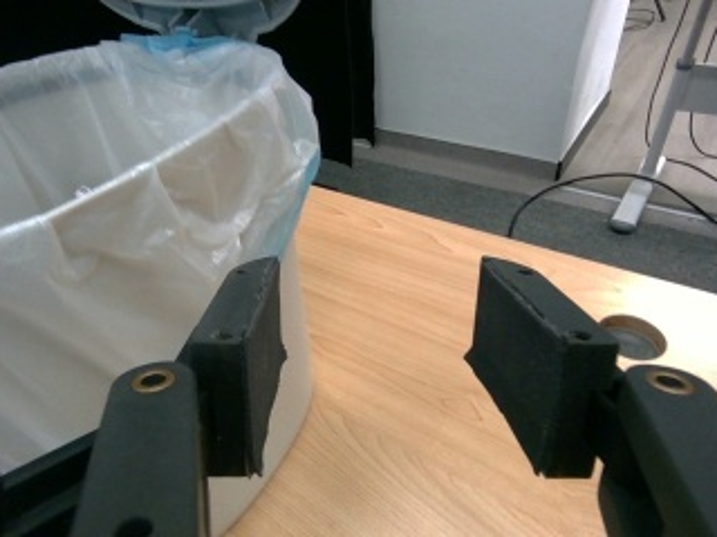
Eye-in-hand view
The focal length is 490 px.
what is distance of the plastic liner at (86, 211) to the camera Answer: 5.6 inches
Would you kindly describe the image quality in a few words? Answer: Slightly soft, with fairly even indoor lighting.
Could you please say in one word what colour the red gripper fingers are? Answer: Black
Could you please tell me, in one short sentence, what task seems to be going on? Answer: An open, empty gripper is positioned beside a bin, perhaps during a task of throwing something away.
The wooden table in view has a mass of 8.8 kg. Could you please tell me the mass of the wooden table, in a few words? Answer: 8.8 kg
